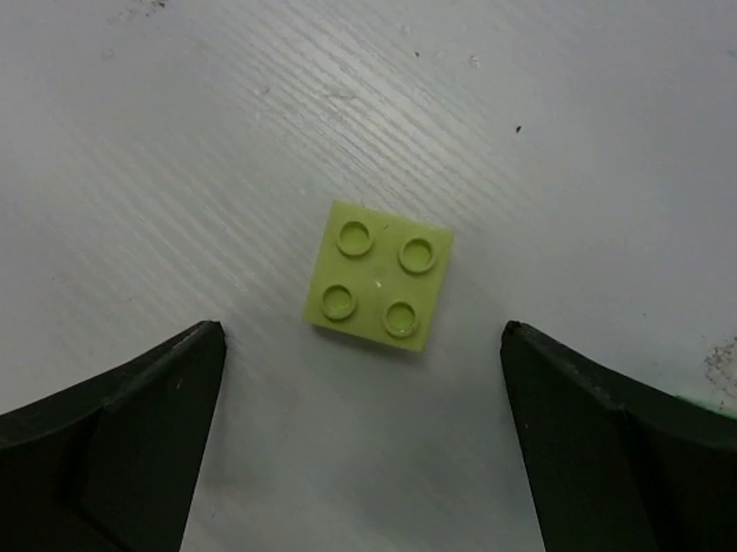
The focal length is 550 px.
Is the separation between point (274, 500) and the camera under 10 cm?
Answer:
no
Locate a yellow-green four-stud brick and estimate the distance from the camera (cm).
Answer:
(376, 291), 13.3 cm
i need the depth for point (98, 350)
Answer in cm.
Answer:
15.2 cm
